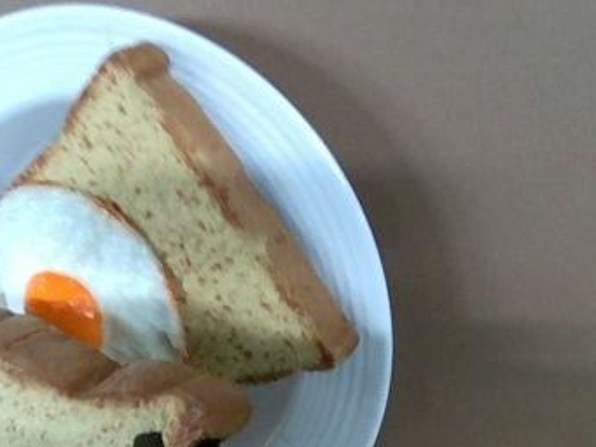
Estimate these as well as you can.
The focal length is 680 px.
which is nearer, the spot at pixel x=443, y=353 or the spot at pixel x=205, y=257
Closer: the spot at pixel x=205, y=257
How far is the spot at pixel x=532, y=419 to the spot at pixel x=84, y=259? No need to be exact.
Roughly 16 cm.
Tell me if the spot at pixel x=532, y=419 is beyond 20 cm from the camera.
Yes.
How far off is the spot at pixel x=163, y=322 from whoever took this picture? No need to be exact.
21 cm, roughly.
